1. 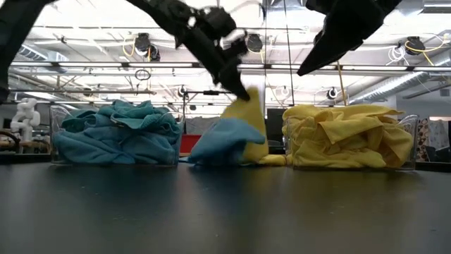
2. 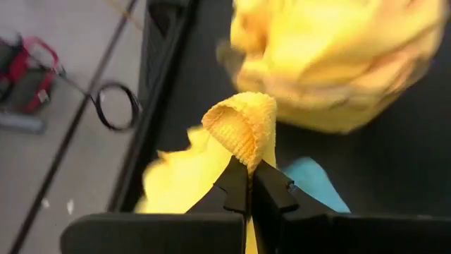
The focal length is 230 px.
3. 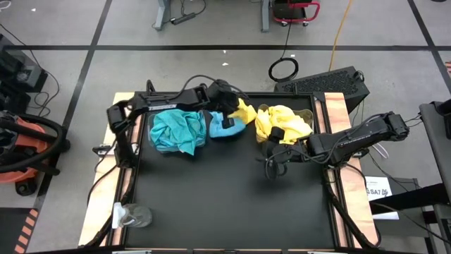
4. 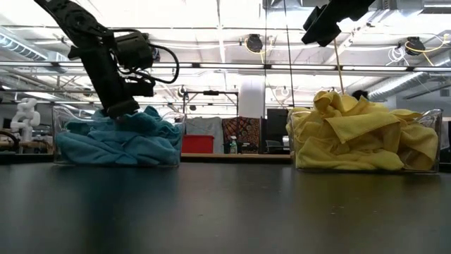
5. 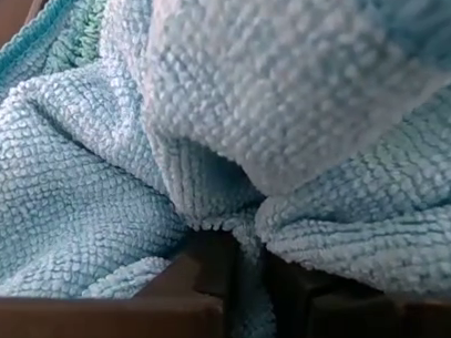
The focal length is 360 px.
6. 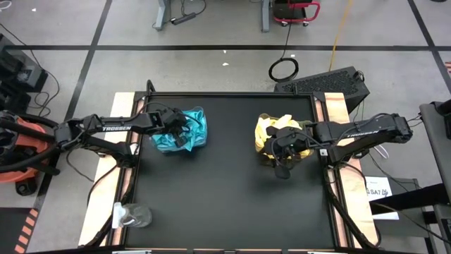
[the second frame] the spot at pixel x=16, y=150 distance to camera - 4.9 feet.
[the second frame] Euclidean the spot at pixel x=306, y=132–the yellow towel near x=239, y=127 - 0.6 feet.
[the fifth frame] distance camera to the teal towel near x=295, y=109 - 0.2 feet.
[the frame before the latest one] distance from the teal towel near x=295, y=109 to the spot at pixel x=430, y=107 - 0.1 feet.
